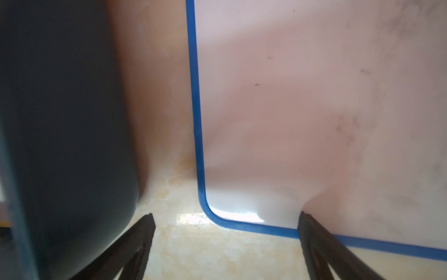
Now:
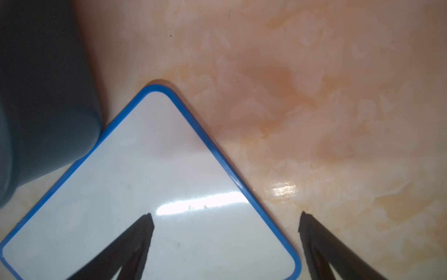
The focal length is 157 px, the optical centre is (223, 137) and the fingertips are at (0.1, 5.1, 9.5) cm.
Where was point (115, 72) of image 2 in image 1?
[155, 147]
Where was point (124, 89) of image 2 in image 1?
[164, 165]
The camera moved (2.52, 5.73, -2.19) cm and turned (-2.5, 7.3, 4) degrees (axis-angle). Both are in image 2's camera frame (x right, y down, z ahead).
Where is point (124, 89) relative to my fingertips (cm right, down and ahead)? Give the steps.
Match in image 1: (164, 165)
Lens distortion: small
With the camera's turn undone = (164, 165) rotated by (2.5, -7.3, -4) degrees = (142, 164)
Shift in y = 164 − 89 = 75 px
Pixels from centre = 164 − 137 = 27 px
Depth = (focal length × move down − pixels from centre × move ahead) / shift = (157 × 5.73 − 27 × (-2.19)) / 75 = (899.61 − (-59.13)) / 75 = 958.74 / 75 = 12.8 cm
Right of the camera ≈ -8.1 cm
Down from the camera ≈ -3.6 cm
Offset = (right, down, depth) − fingertips = (-8.1, -3.6, 12.8) − (0.1, 5.1, 9.5) = (-8.2, -8.7, 3.3) cm
Is that point where the fingertips would close? no
